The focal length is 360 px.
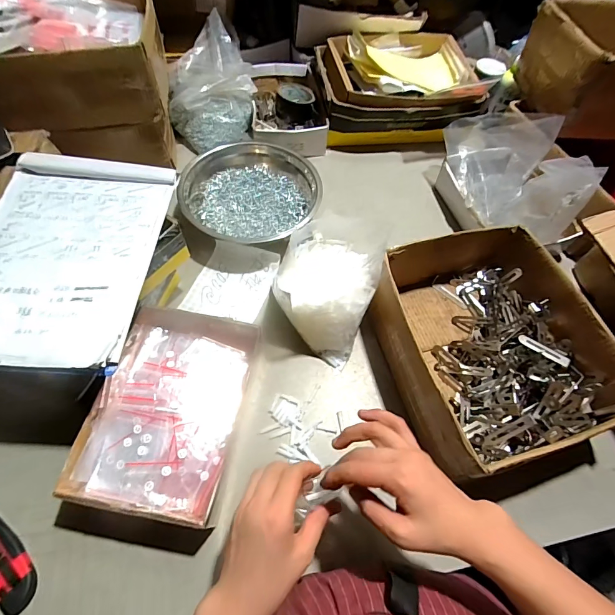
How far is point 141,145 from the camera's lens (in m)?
0.677

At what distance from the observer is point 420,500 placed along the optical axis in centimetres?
31.1

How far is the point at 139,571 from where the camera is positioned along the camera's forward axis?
0.425 m

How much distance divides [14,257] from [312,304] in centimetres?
37.3

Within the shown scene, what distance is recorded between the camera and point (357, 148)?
0.846 m

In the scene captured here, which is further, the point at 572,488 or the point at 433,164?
the point at 433,164

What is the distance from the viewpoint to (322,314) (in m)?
0.517

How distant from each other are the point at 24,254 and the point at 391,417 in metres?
0.476

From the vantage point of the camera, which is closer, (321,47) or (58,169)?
(58,169)

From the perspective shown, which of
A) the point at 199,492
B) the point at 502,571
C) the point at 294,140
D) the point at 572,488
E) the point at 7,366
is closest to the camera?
the point at 502,571

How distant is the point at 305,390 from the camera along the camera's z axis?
0.550 metres

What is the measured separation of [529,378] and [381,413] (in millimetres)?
265

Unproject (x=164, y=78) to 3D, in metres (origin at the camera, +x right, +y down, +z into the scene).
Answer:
(-0.259, -0.413, 0.658)

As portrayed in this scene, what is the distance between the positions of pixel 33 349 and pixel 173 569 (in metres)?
0.297

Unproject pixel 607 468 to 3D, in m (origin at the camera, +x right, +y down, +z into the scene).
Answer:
(0.428, 0.230, 0.520)

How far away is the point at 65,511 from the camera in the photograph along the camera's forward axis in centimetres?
44.9

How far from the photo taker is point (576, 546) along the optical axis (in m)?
0.753

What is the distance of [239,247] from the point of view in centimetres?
64.9

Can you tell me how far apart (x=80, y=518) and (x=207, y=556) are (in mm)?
165

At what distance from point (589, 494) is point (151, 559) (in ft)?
1.928

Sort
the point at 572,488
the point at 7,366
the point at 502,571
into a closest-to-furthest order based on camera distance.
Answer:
the point at 502,571, the point at 7,366, the point at 572,488

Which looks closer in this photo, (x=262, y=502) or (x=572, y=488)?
(x=262, y=502)

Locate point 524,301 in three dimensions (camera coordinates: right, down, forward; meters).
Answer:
(0.349, -0.010, 0.584)
